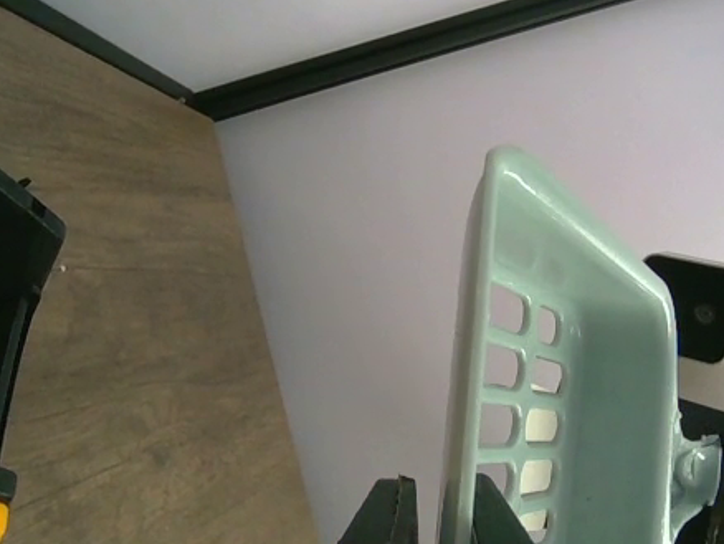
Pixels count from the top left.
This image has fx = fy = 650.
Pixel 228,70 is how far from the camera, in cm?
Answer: 71.3 cm
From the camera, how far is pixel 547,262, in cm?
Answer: 12.3 cm
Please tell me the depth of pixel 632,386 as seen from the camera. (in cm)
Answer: 13.9 cm
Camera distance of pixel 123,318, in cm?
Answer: 46.2 cm
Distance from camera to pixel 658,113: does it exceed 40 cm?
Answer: Yep
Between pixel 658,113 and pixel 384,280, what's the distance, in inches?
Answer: 14.1 in
